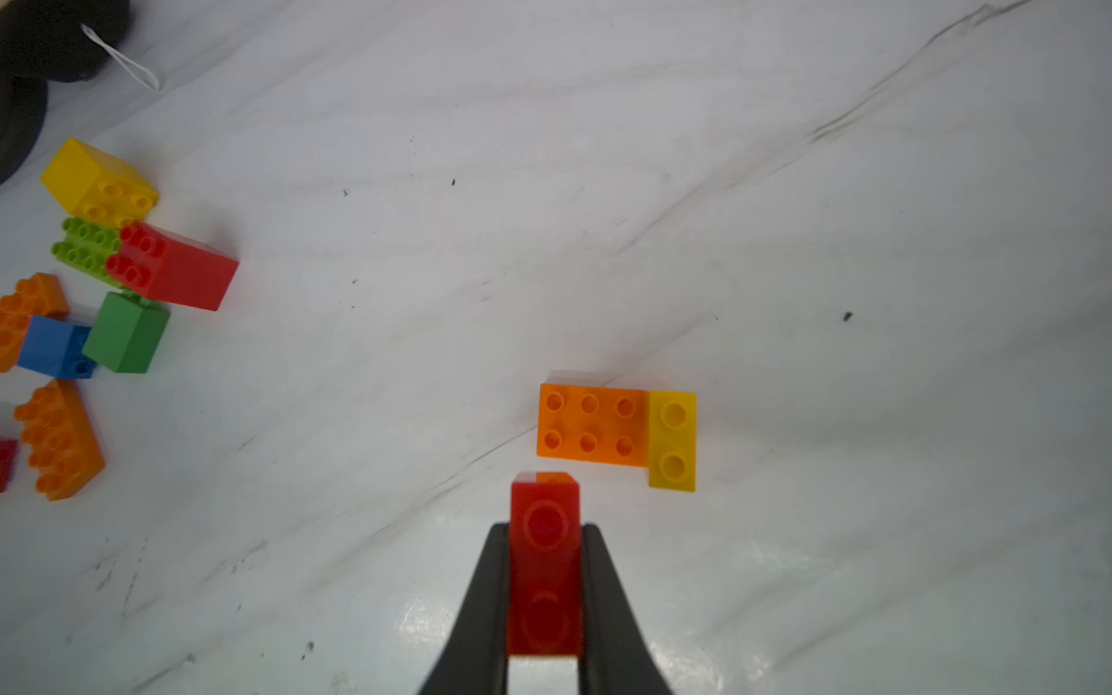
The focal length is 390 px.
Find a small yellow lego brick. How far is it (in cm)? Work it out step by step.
Pixel: (669, 403)
Opposite edges: (648, 441), (696, 441)
Apparent size = 696 − 648 = 48 px
Actual size ≈ 1.6 cm
Depth = focal length × actual size ÷ apparent size = 390 × 1.6 ÷ 48 = 13.0 cm
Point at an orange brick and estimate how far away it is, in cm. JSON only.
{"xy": [592, 421], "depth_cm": 17.6}
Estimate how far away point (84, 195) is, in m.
0.225
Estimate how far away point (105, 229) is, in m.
0.245
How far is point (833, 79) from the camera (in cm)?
19.0
